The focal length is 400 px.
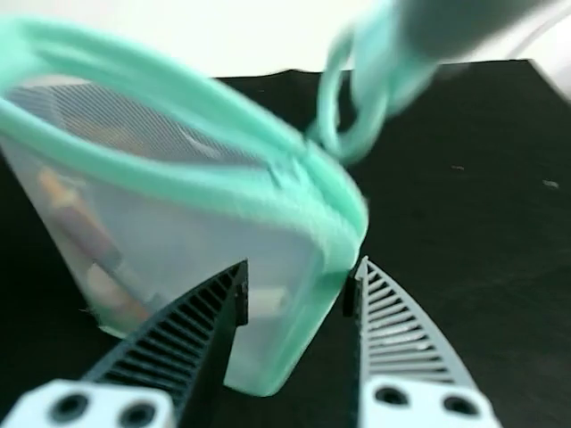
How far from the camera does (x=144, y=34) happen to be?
1.252 ft

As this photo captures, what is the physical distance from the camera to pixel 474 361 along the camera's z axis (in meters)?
0.324

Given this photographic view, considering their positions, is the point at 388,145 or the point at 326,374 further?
the point at 388,145

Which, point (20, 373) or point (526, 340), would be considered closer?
point (20, 373)

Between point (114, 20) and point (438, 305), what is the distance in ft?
1.265

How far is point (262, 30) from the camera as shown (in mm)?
421

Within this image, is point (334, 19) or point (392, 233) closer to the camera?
point (392, 233)

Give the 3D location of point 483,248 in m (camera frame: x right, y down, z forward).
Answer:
(0.193, 0.037, 0.381)

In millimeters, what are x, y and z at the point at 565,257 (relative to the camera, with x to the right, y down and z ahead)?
(286, 48, 402)

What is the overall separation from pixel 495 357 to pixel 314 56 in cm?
33.0

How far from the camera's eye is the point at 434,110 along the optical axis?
0.465 m

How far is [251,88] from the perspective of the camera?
15.95 inches

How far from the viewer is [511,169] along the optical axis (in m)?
0.447

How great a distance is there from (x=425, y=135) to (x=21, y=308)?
400 mm

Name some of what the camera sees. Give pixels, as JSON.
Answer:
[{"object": "pouch", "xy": [178, 232]}]

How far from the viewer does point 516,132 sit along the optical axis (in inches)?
19.00

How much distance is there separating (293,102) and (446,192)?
178mm

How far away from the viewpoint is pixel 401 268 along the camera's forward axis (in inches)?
13.80
